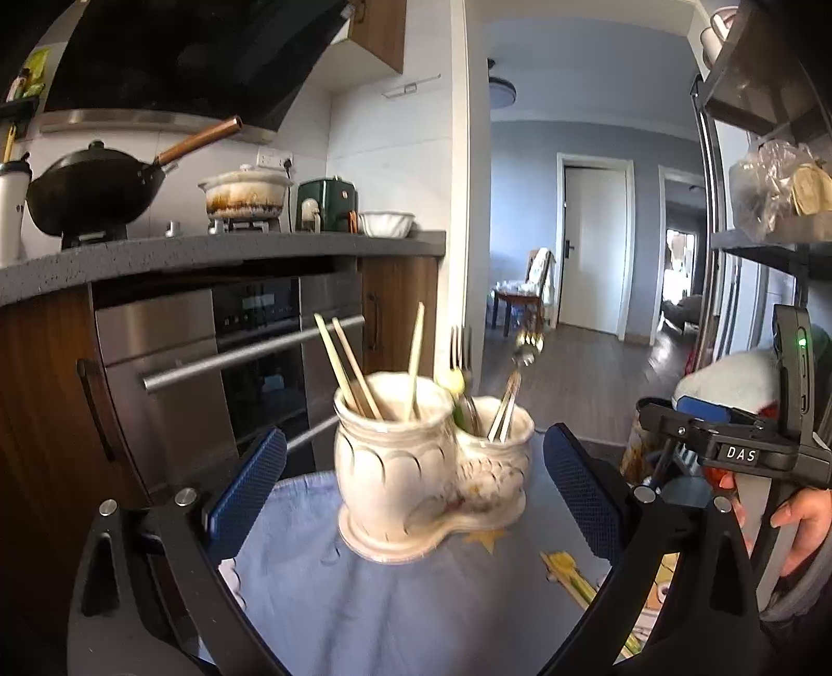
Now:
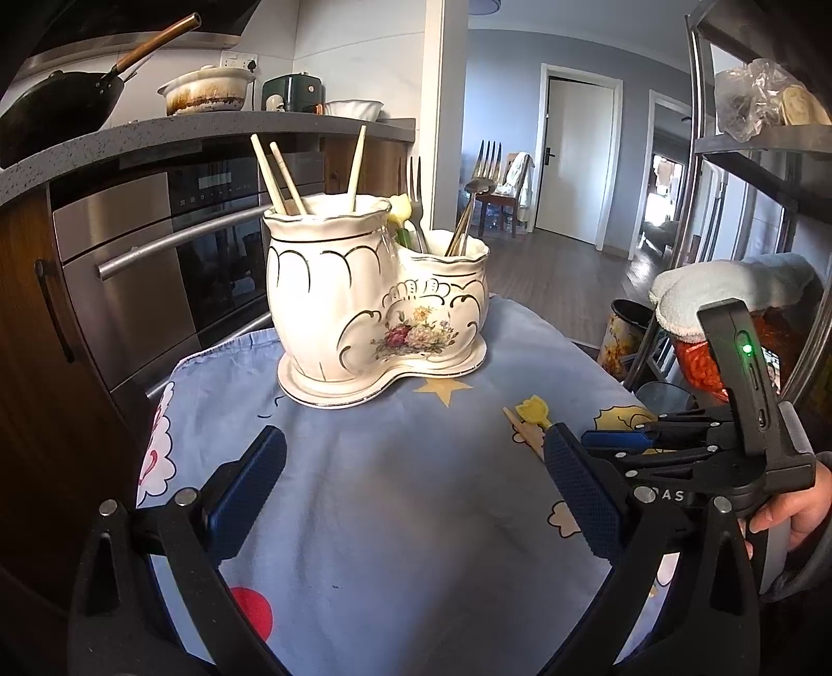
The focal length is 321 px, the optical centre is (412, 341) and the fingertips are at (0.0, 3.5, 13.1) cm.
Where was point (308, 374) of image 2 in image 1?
[372, 535]
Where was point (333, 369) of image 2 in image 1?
[396, 536]
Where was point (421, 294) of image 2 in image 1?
[476, 473]
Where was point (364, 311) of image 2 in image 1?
[429, 496]
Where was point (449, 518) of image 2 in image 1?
[494, 651]
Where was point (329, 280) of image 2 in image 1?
[402, 476]
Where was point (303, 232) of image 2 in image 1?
[380, 437]
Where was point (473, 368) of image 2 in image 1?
[514, 519]
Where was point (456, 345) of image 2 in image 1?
[502, 506]
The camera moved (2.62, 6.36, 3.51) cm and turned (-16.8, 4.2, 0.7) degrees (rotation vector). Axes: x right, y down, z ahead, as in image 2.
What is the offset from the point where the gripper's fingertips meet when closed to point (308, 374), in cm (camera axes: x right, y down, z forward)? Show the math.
Match in image 1: (372, 535)
Lens distortion: too large to triangulate
Depth ≈ 22.7 cm
Right of the camera ≈ -7.6 cm
Down from the camera ≈ 2.4 cm
Offset = (right, down, depth) - fingertips = (-7.6, 2.4, 22.7) - (0.0, 3.5, 13.1) = (-7.6, -1.1, 9.6) cm
Between the fingers? no
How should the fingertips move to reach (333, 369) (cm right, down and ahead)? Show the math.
Match in image 1: (396, 536)
Lens distortion: too large to triangulate
Depth ≈ 21.6 cm
Right of the camera ≈ -5.5 cm
Down from the camera ≈ 2.0 cm
Offset = (right, down, depth) - fingertips = (-5.5, 2.0, 21.6) - (0.0, 3.5, 13.1) = (-5.5, -1.5, 8.5) cm
Between the fingers? no
